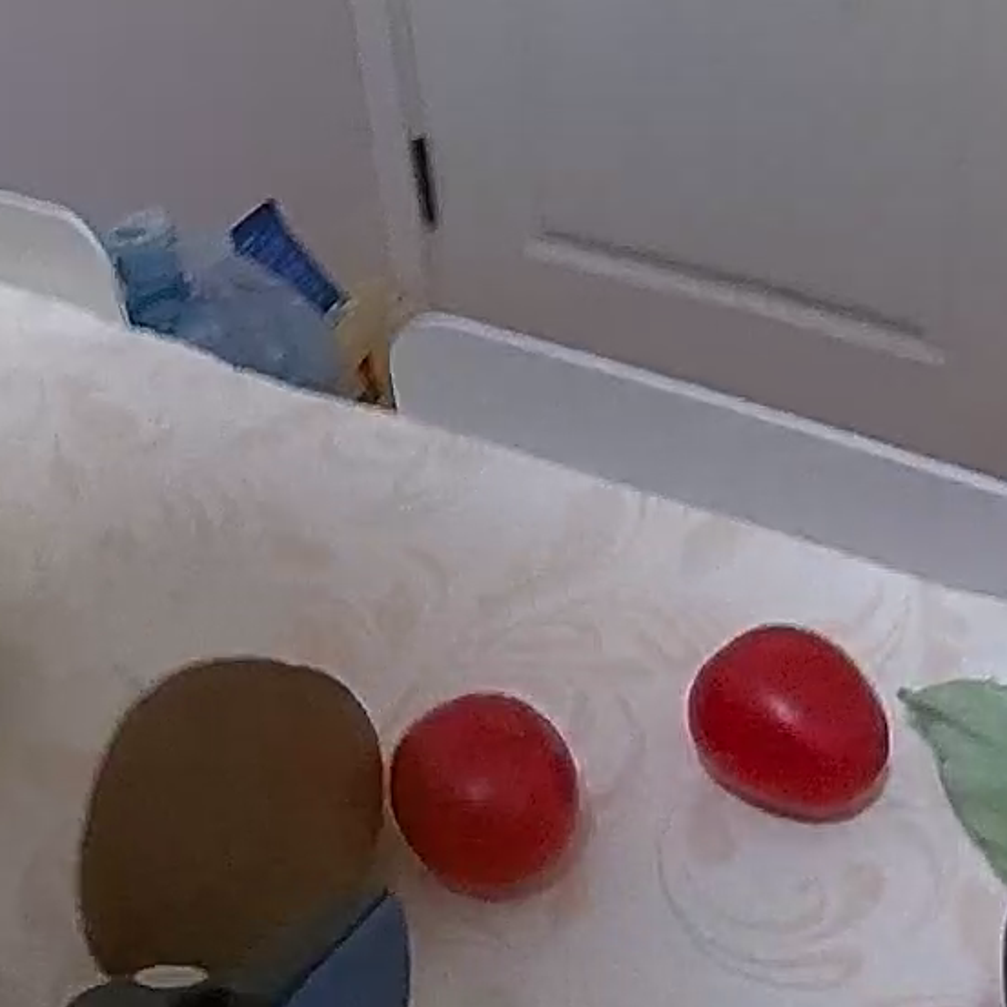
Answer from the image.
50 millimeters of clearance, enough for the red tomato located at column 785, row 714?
Yes.

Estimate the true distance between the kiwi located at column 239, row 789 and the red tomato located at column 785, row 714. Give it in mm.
Roughly 91 millimeters.

